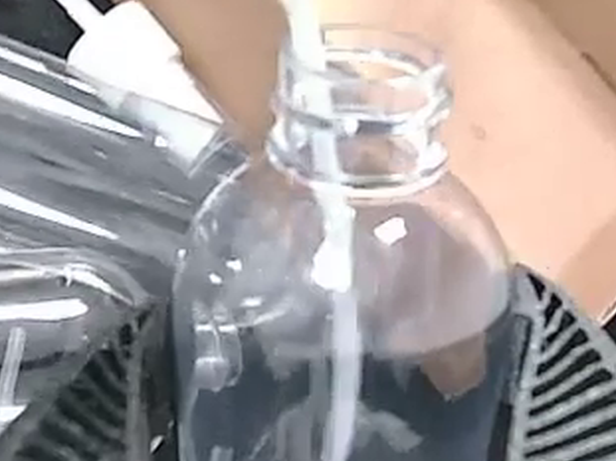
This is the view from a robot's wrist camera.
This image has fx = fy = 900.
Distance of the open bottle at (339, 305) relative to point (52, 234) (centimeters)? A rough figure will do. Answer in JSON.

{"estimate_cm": 10}

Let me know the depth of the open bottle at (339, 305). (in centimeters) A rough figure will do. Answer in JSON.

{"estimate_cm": 11}

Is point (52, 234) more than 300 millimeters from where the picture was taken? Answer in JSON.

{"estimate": false}

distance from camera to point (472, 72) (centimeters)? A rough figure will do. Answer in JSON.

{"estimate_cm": 30}

